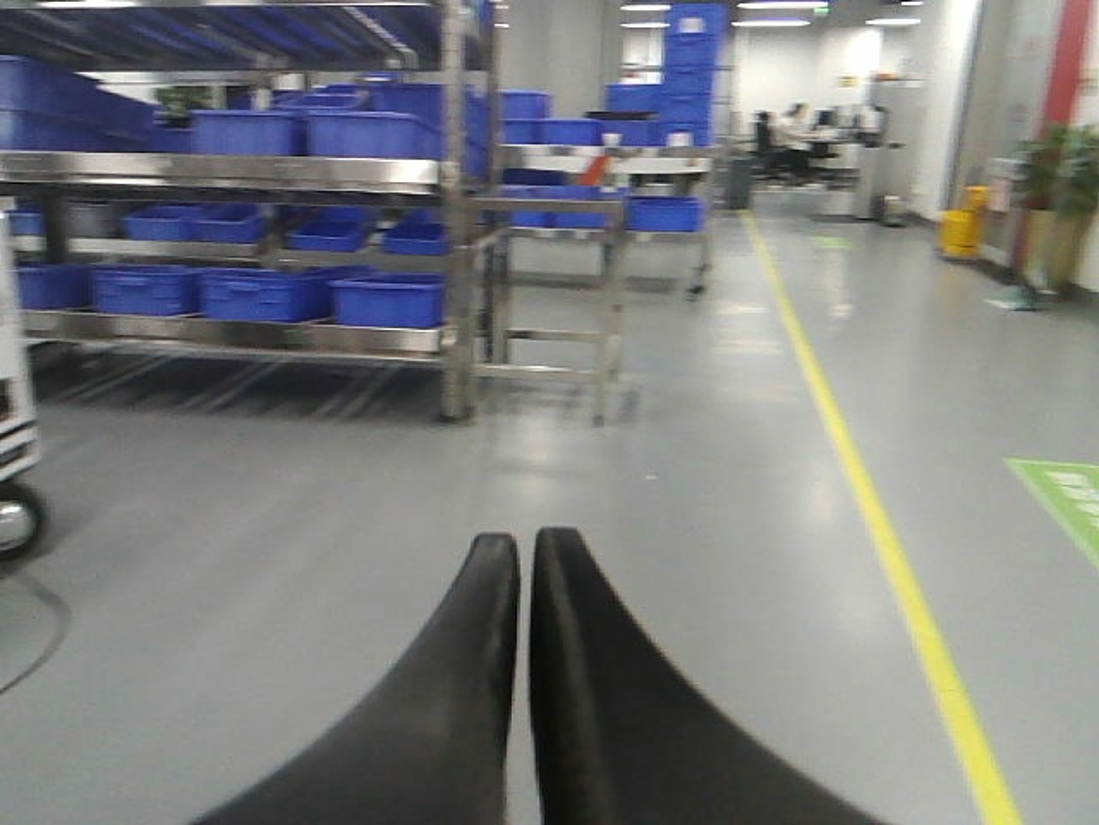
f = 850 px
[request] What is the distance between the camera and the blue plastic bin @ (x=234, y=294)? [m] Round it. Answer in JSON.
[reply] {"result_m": 2.99}
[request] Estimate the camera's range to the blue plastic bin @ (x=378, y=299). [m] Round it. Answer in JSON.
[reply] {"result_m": 2.89}
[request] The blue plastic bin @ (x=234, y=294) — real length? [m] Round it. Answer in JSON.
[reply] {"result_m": 0.45}
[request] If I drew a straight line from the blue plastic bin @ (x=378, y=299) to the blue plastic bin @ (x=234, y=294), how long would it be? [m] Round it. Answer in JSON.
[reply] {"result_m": 0.53}
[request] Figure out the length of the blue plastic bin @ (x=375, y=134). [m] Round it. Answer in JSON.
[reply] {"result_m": 0.42}
